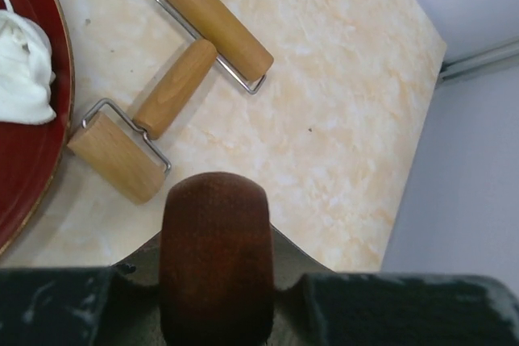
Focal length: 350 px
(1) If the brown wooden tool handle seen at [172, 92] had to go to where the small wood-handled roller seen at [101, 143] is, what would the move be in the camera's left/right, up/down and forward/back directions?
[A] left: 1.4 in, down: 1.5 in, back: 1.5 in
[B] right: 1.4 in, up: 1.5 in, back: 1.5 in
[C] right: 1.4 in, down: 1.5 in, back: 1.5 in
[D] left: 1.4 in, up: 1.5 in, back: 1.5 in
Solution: A
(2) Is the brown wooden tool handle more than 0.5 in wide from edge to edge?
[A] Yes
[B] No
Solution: A
